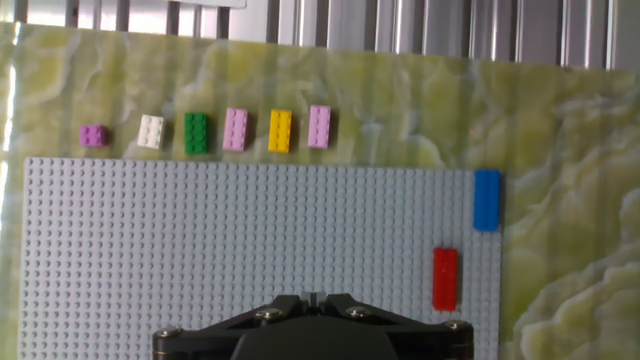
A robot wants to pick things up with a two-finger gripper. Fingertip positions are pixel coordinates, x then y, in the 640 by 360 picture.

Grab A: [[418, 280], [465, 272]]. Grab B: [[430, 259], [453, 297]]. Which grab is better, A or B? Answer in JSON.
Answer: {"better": "A", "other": "too_narrow"}

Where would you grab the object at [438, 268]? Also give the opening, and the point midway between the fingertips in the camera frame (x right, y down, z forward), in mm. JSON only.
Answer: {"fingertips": [[418, 278], [465, 279]], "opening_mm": 39, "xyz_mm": [96, 83, 364]}

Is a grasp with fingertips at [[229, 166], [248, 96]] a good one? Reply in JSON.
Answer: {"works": true}

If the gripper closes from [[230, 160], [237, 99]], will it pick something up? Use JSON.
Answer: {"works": true}

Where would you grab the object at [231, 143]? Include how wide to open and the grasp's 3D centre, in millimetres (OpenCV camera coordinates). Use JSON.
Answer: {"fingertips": [[231, 174], [239, 85]], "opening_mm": 71, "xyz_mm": [-70, -37, 361]}

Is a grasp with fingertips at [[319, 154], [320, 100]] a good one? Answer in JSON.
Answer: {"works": true}

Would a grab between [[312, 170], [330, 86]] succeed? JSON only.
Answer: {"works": true}

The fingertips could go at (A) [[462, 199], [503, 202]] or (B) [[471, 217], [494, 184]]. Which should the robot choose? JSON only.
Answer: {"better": "A", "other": "too_narrow"}

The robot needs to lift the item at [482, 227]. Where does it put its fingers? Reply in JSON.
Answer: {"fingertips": [[459, 200], [507, 201]]}

